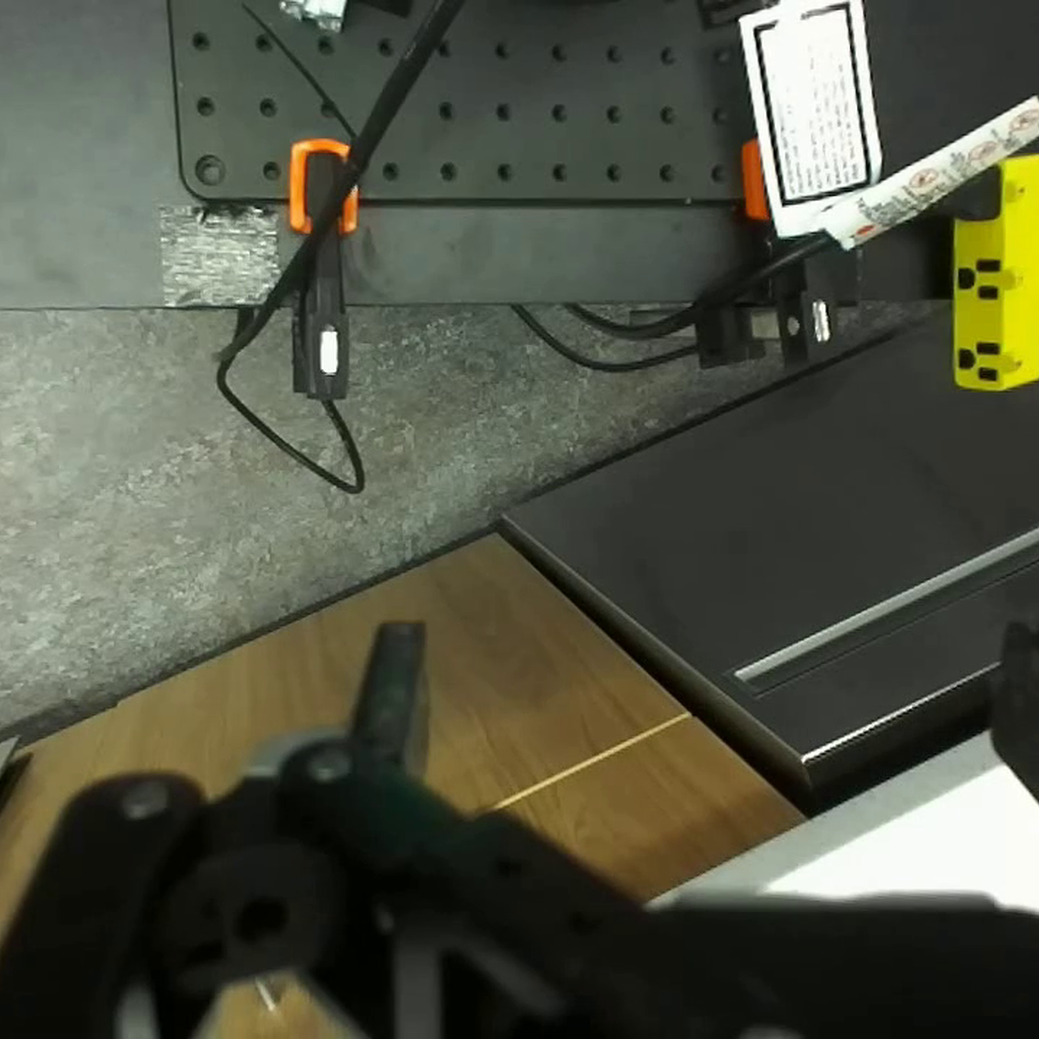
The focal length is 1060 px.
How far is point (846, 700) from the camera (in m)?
0.550
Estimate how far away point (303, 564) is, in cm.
127.2
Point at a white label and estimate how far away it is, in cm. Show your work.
Position in the image: (827, 139)
Edge pixels: (756, 123), (873, 107)
Apparent span = sqrt((873 - 756)^2 + (123 - 107)^2) = 118 px
True span ≈ 5.3 cm
Distance = focal length * true span / apparent span = 1060 * 5.3 / 118 = 47.6 cm
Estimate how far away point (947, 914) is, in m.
0.096
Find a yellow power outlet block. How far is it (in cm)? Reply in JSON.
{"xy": [1033, 254], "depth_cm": 49.6}
